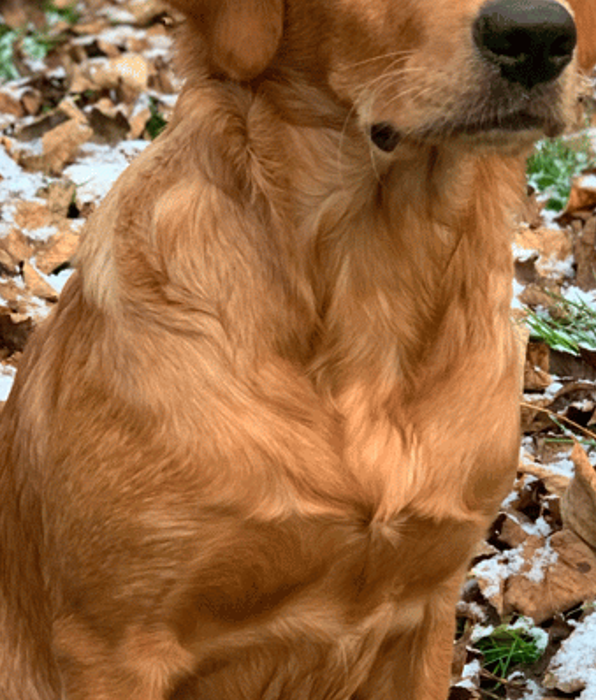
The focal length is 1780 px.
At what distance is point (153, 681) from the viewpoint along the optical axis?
255cm

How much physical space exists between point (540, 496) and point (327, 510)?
1504 mm

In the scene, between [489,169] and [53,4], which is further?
[53,4]

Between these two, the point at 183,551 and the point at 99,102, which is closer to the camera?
the point at 183,551

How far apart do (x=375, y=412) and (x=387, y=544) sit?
0.62 ft

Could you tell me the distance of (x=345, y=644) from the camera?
2.62 metres

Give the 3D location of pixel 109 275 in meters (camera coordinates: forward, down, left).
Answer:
(2.64, -0.11, 0.27)

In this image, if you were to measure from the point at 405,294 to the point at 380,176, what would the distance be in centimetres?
17

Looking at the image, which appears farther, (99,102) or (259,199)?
(99,102)

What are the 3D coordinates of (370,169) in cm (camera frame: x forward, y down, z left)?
(255, -25, -10)

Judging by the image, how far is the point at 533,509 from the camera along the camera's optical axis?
12.7 feet

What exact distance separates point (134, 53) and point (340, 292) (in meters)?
3.55

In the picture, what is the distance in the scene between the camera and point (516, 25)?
7.67 feet

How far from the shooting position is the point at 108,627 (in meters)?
2.52

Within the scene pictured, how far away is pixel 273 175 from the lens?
2560 mm

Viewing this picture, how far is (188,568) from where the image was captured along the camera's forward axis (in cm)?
247

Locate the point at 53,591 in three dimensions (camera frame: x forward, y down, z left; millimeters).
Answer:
(2615, 356, 360)

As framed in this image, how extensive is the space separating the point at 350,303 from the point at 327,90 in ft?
0.99

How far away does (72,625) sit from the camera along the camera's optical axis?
255cm

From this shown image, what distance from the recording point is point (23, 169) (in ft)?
17.0

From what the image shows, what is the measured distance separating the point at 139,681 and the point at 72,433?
37cm
